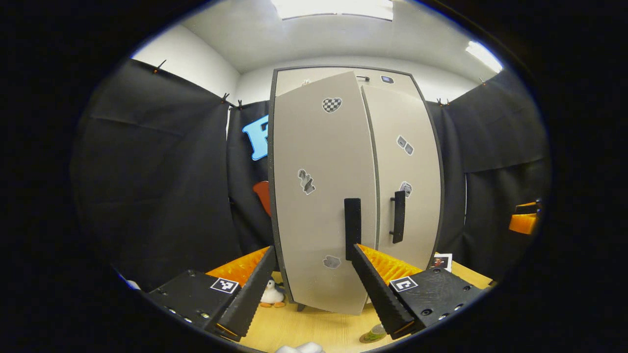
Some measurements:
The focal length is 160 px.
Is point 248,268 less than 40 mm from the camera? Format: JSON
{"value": false}
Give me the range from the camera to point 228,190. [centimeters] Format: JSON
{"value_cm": 100.7}
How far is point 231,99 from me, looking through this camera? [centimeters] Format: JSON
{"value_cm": 135.3}
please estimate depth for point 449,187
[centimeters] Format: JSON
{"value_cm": 90.1}
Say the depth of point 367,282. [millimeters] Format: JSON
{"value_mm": 96}
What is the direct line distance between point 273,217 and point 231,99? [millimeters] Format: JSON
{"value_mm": 1676}
